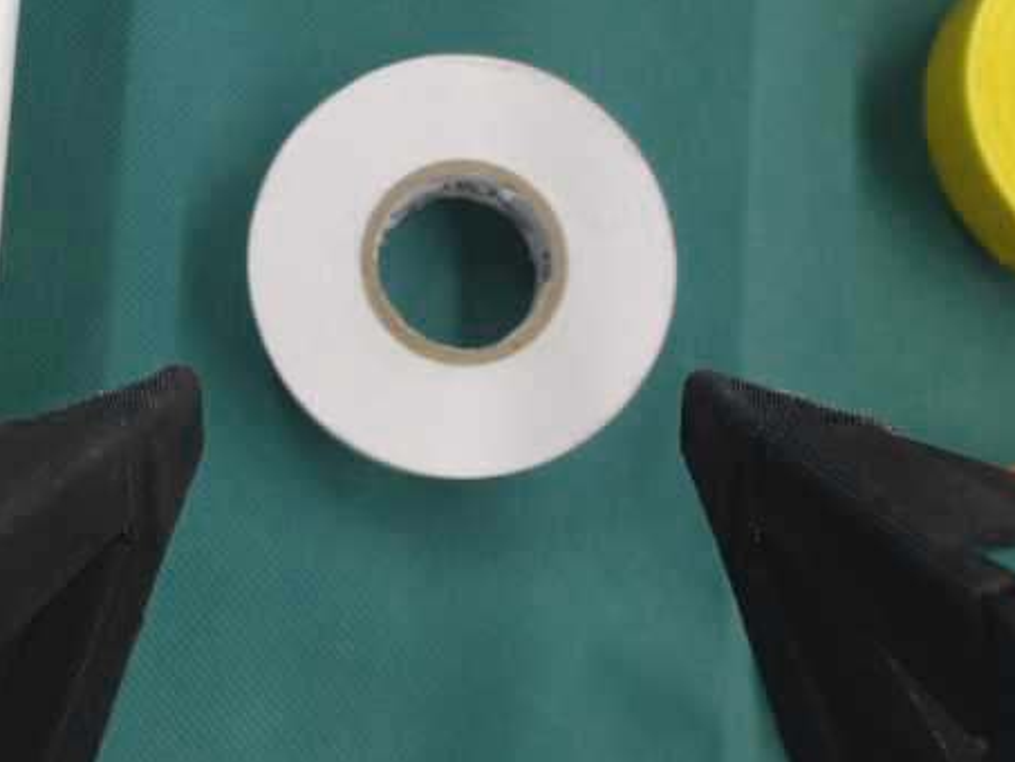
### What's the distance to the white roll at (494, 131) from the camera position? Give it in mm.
around 256 mm

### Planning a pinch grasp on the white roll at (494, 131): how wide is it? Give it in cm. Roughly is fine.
around 8 cm

